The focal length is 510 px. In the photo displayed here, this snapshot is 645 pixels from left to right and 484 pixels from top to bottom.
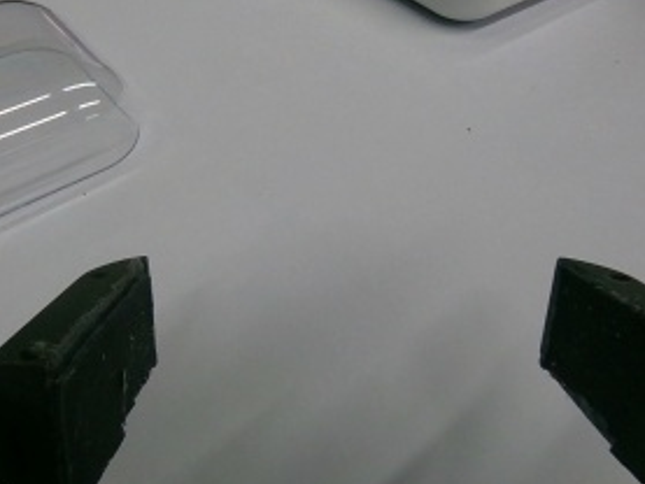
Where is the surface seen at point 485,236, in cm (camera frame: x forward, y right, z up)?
(17.9, 5.7, 0.2)

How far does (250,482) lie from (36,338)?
79 mm

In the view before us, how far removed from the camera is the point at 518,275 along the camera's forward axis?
17.0 centimetres

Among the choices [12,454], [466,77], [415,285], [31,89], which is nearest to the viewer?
[12,454]

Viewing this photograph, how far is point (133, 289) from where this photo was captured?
86mm

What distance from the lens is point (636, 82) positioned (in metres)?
0.240

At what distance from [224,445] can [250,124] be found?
0.422 ft

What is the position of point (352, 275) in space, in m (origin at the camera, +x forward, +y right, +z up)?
(0.166, 0.010, -0.011)

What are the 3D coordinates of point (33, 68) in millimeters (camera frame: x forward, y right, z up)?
(208, -121, 73)

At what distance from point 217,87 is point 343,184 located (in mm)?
79

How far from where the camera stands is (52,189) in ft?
0.595

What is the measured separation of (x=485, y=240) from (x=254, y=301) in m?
0.083

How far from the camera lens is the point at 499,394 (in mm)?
144

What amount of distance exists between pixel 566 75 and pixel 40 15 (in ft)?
0.799

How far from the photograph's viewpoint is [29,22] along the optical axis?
222 mm

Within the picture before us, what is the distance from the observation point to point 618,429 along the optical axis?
0.079 meters

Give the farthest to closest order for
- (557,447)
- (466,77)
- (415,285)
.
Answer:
(466,77) → (415,285) → (557,447)

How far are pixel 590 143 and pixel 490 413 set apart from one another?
0.131m

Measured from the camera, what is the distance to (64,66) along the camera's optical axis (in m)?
0.210

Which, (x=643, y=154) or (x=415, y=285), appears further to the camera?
(x=643, y=154)

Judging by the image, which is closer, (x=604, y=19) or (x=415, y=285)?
(x=415, y=285)

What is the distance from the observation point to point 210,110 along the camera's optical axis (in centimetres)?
21.3
